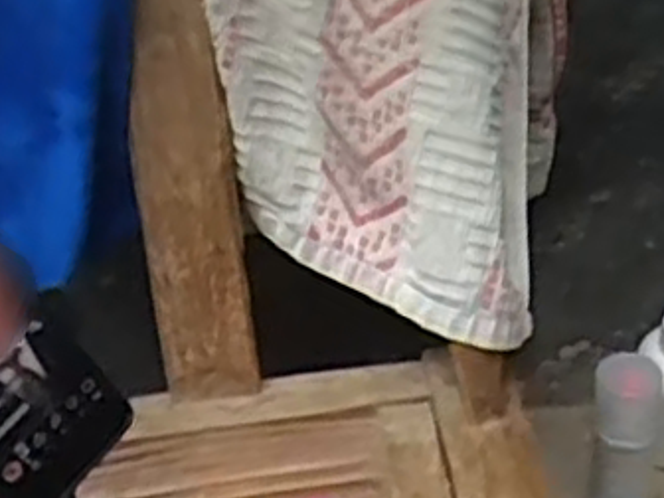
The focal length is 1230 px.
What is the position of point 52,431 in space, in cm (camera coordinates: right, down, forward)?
(-13.1, 8.5, 59.4)

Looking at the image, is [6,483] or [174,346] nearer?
[6,483]

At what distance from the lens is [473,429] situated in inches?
30.63

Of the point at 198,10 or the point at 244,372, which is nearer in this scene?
the point at 198,10

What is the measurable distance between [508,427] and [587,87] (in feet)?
1.010

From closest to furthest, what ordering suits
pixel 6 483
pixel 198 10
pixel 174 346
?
pixel 6 483 → pixel 198 10 → pixel 174 346

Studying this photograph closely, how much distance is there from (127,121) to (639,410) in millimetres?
454

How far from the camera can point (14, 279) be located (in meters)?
0.587

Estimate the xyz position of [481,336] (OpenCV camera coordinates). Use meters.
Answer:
(0.092, 0.054, 0.760)

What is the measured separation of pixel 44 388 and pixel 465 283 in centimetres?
26.4

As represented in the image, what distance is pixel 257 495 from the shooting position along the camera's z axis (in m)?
0.787

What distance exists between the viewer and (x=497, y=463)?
750mm

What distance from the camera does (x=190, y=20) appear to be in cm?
73.7

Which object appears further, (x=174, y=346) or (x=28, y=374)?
(x=174, y=346)

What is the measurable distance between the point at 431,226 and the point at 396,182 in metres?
0.036

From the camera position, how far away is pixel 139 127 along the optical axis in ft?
2.505

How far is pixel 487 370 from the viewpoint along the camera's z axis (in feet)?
2.531

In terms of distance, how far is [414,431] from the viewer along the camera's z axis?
805 millimetres

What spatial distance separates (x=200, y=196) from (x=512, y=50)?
21.8cm

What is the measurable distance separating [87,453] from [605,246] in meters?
0.583

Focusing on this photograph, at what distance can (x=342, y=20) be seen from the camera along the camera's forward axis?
73.5cm

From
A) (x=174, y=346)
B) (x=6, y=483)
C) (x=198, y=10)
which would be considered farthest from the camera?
(x=174, y=346)

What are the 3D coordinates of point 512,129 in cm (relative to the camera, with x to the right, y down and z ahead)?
(11.5, -7.6, 77.7)
